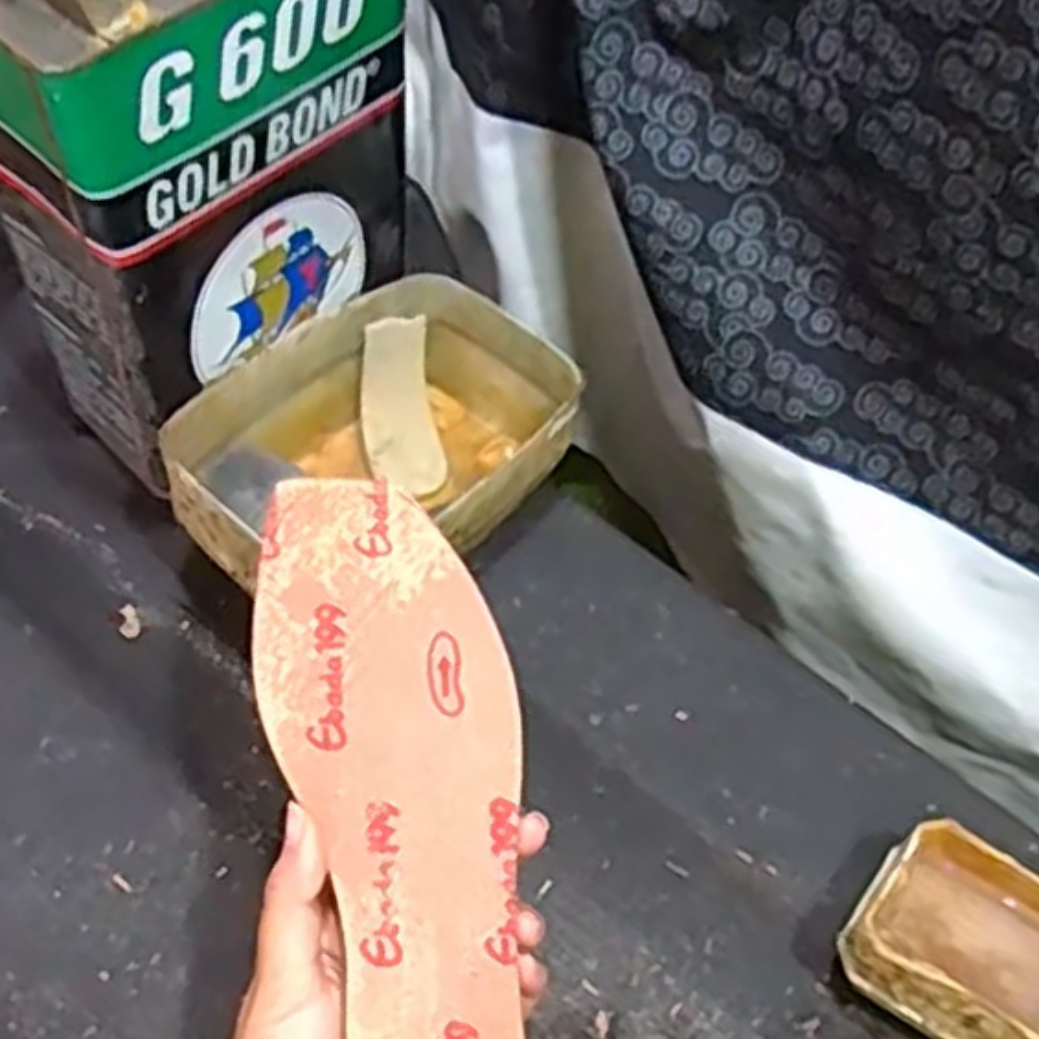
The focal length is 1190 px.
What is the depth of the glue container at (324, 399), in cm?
56.2
